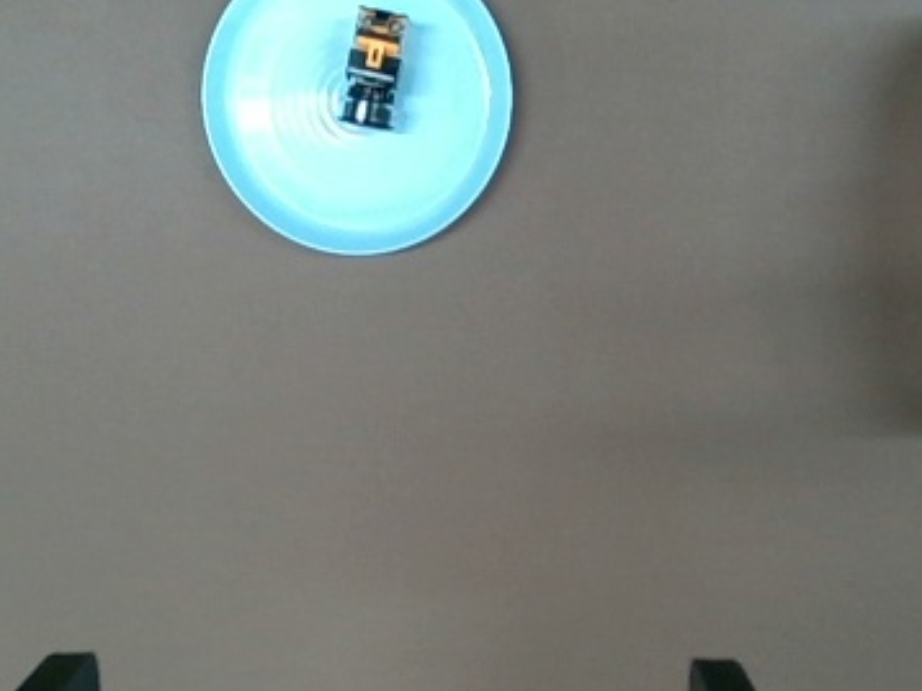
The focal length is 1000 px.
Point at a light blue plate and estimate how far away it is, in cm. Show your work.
Position in the image: (348, 189)
Edges: (204, 96), (511, 96)
Apparent size = 511 - 204 = 307 px
Real size ≈ 18.3 cm
Depth = focal length * real size / apparent size = 1000 * 18.3 / 307 = 59.6 cm
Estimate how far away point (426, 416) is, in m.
0.639
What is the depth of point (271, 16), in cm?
59.6
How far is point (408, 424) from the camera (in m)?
0.640
